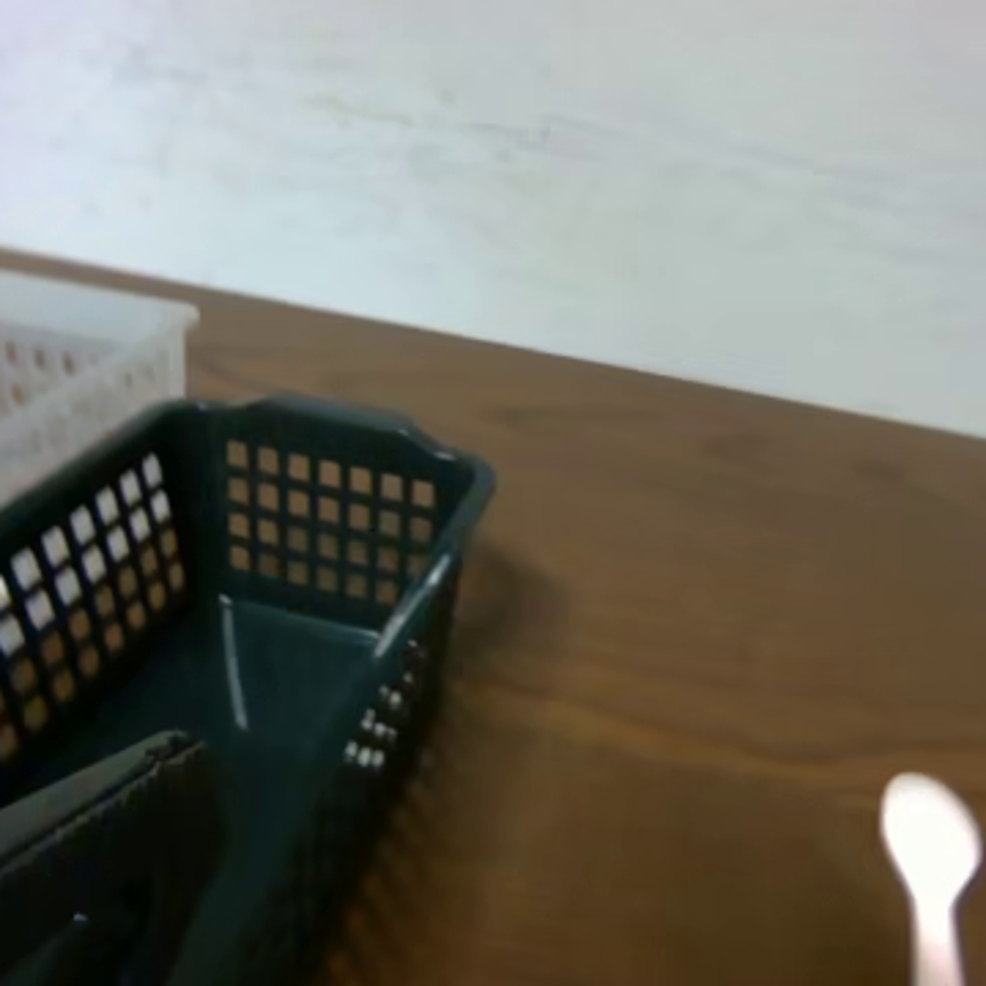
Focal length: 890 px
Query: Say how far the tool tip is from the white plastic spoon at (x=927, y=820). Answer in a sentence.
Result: The gap from the gripper tips to the white plastic spoon at (x=927, y=820) is around 268 millimeters.
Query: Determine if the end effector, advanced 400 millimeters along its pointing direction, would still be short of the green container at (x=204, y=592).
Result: no
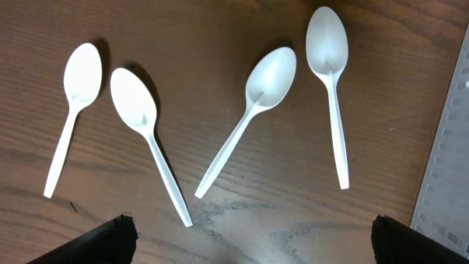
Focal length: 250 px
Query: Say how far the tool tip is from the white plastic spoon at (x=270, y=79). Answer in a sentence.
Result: The gap from the gripper tips to the white plastic spoon at (x=270, y=79) is around 163 millimeters.
